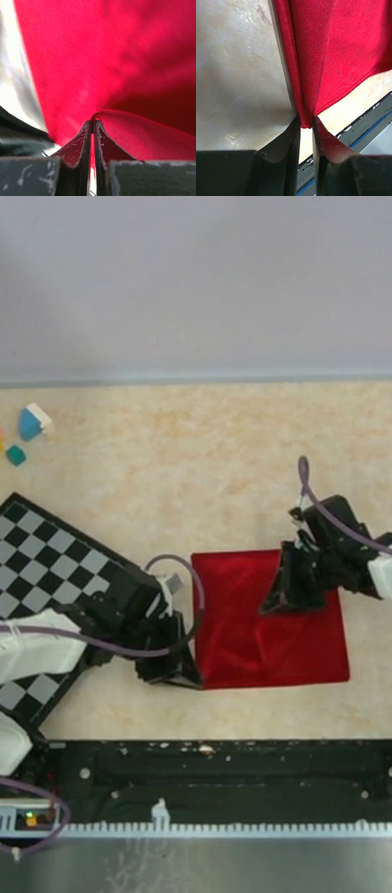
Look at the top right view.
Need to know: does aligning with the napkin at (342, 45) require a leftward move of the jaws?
no

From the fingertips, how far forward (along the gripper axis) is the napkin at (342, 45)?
37 mm

